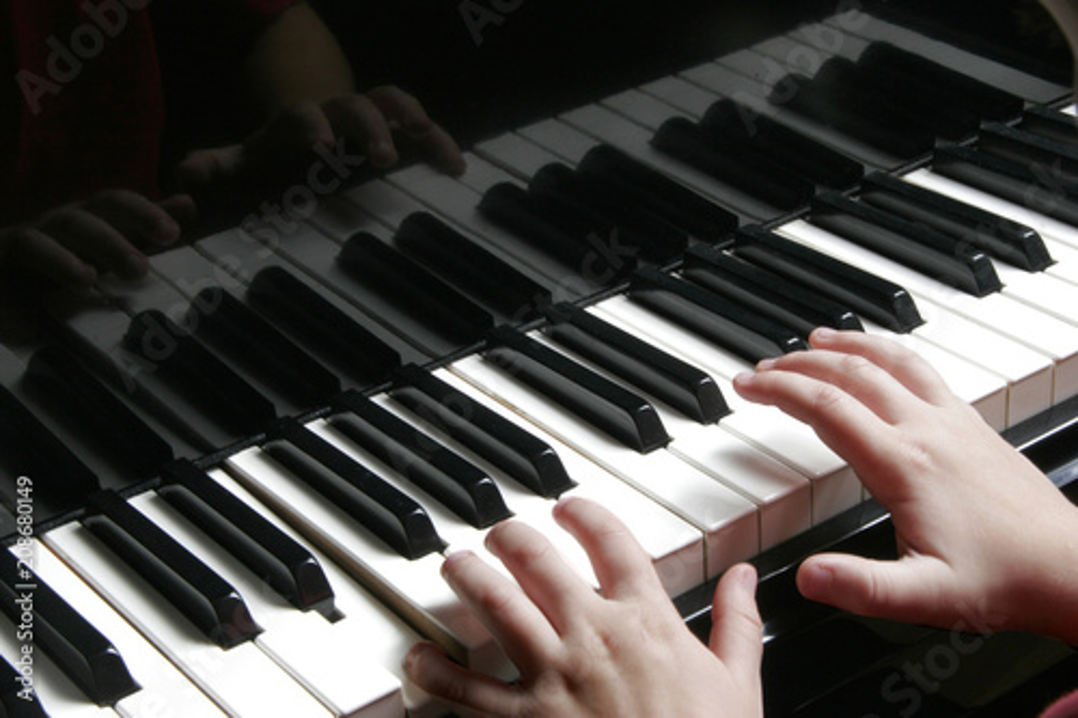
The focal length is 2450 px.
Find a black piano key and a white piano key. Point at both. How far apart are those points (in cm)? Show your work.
Black piano key: pixel (958, 221), depth ≈ 100.0 cm
White piano key: pixel (634, 468), depth ≈ 85.3 cm
Difference across the image ≈ 16.7 cm
Depth difference = 100.0 - 85.3 = 14.7 cm
Total distance = √(difference across the image² + depth difference²) = √(16.7² + 14.7²) = 22.2 cm
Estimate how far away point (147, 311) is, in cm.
83.1
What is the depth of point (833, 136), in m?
1.019
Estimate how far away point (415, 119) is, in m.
0.867
